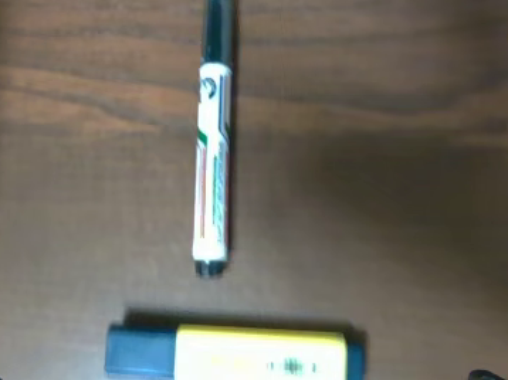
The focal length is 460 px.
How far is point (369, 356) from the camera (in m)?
0.210
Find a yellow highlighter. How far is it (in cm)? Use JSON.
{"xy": [277, 362], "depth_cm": 20.1}
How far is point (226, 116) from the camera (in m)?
0.216
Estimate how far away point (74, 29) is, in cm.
24.5
